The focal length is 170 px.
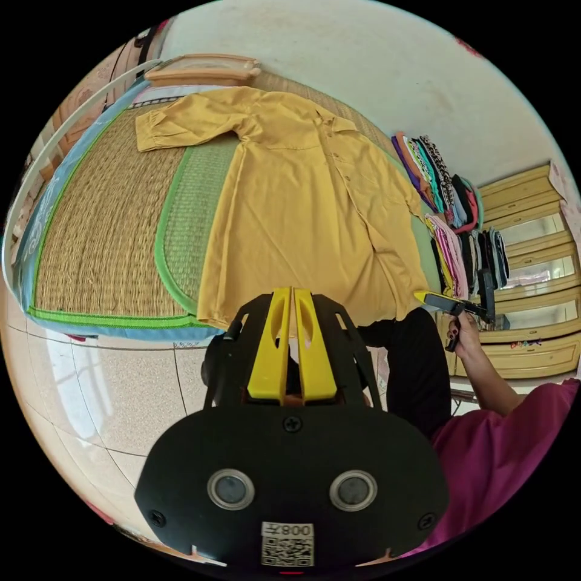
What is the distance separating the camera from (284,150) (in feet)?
1.051

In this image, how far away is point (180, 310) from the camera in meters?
0.210

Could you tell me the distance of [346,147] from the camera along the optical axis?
17.34 inches

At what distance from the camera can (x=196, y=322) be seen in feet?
0.721

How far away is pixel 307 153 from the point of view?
346 millimetres

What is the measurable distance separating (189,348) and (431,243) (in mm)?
1344

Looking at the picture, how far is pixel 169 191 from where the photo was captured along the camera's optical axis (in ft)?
0.707

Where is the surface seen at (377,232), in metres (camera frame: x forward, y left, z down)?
(0.420, -0.239, -0.176)

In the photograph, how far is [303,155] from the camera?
341mm

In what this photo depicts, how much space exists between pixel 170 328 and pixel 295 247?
247 millimetres

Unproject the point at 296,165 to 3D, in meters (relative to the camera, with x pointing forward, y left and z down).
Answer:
(0.329, -0.011, -0.303)

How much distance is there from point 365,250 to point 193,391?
3.193 ft

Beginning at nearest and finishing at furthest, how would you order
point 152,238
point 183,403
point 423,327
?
point 152,238
point 423,327
point 183,403

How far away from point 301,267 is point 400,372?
47.9cm

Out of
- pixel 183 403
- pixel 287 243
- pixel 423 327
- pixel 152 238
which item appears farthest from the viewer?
pixel 183 403

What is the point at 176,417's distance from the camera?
25.45 inches

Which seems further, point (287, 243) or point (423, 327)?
point (423, 327)

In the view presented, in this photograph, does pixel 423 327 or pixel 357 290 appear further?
pixel 423 327

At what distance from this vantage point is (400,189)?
1.927 feet

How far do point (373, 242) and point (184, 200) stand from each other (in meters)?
0.436

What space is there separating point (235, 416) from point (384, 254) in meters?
0.494

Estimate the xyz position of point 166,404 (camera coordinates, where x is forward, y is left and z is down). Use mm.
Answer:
(636, 663, 576)

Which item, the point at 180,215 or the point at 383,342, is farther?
the point at 383,342
